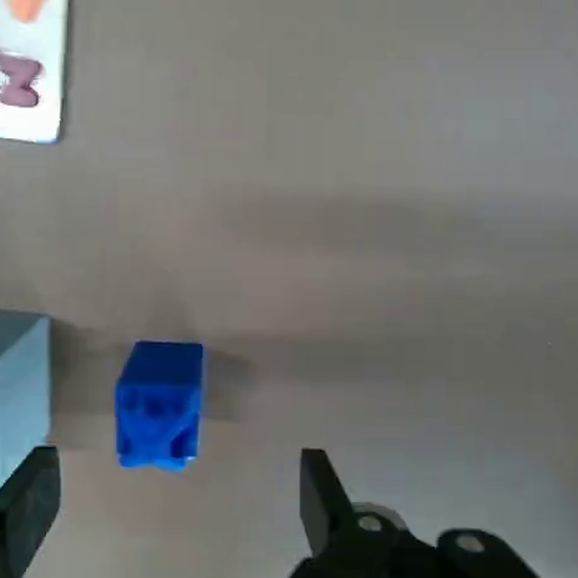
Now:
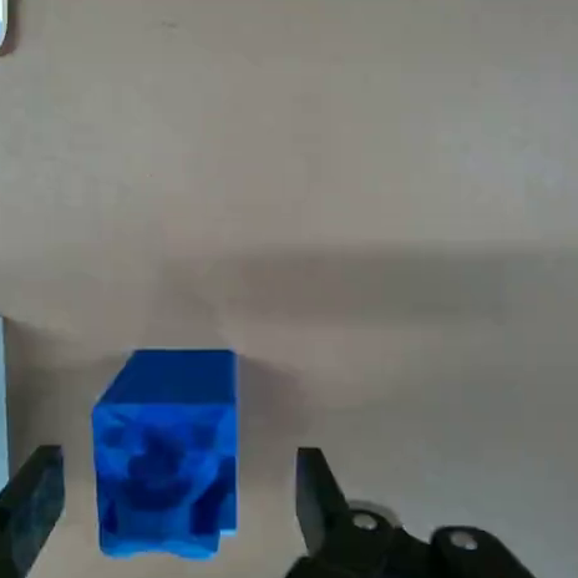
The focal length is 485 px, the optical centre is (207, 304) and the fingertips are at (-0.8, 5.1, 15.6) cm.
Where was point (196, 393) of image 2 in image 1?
[177, 376]
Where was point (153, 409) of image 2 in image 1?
[152, 386]
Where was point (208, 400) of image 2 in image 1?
[184, 381]
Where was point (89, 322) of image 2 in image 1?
[107, 320]
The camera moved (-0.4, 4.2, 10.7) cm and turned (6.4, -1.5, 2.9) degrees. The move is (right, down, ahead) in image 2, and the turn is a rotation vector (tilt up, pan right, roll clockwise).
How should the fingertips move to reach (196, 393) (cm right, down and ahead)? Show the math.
In image 1: (177, 376)
Lens distortion: small
With the camera's turn undone = (177, 376) rotated by (-6.4, 1.5, -2.9) degrees = (194, 434)
Parallax in y = 434 - 393 = 41 px
Pixels from centre = 434 - 304 = 130 px
Depth = (focal length * move down - pixels from centre * move ahead) / parallax = (485 * 4.2 - 130 * 10.7) / 41 = (2037 - 1391) / 41 = 646 / 41 = 15.8 cm
Right of the camera = (x - centre x) * depth / focal length = (196 - 207) * 15.8 / 485 = -0.4 cm
Down from the camera = (y - centre y) * depth / focal length = (393 - 304) * 15.8 / 485 = 2.9 cm
From the fingertips = (right, down, depth) - fingertips = (-0.4, 2.9, 15.8) - (-0.8, 5.1, 15.6) = (0.4, -2.2, 0.2) cm
Between the fingers? no
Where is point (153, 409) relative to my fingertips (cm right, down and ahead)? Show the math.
In image 1: (152, 386)
Lens distortion: small, but the parallax is too slight for a reliable depth
Estimated depth: about 14.7 cm
Right of the camera = (x - centre x) * depth / focal length = (153 - 207) * 14.7 / 485 = -1.6 cm
Down from the camera = (y - centre y) * depth / focal length = (409 - 304) * 14.7 / 485 = 3.2 cm
From the fingertips = (right, down, depth) - fingertips = (-1.6, 3.2, 14.7) - (-0.8, 5.1, 15.6) = (-0.8, -1.9, -0.9) cm
Between the fingers? no
